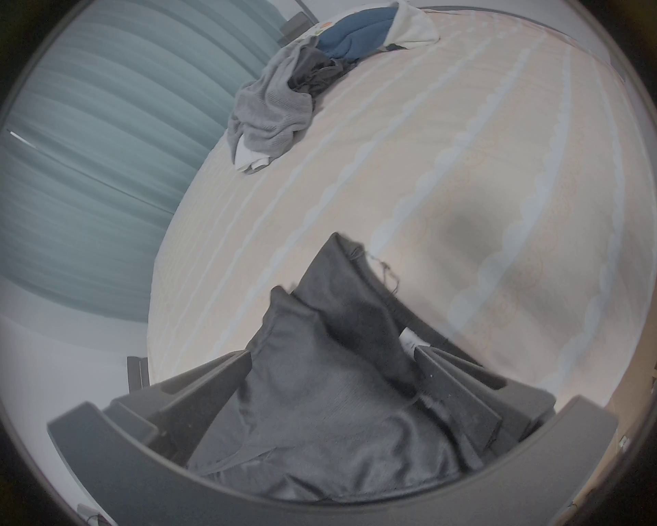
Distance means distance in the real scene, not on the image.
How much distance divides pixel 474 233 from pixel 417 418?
12.2 centimetres

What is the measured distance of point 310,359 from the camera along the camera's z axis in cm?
12.9

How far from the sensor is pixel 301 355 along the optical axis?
136mm

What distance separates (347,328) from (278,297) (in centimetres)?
7.3

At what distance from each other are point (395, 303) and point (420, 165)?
118 mm

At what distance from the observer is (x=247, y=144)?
0.250 metres

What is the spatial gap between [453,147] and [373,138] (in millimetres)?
85

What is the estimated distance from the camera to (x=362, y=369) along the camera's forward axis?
105 mm

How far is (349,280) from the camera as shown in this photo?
133 millimetres

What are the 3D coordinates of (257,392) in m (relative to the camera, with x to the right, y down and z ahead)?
(-0.074, 0.133, 0.152)

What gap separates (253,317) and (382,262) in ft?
0.505

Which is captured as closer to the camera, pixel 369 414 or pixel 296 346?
pixel 369 414

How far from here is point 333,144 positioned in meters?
0.199

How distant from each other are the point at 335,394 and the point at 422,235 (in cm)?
12.8

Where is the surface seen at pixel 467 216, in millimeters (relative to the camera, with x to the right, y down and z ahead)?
(97, -33, 103)

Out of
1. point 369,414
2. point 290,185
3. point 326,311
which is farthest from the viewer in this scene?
point 290,185

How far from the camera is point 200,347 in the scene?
0.255 metres

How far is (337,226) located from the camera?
161mm

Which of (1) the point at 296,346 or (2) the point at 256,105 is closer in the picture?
(1) the point at 296,346

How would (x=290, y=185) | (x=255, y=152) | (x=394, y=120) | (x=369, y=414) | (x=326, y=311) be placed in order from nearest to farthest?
(x=369, y=414), (x=326, y=311), (x=394, y=120), (x=290, y=185), (x=255, y=152)

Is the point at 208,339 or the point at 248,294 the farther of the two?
the point at 208,339

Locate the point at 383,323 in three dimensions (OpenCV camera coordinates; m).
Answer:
(0.036, 0.040, 0.112)

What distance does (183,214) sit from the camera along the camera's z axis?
2.204 feet
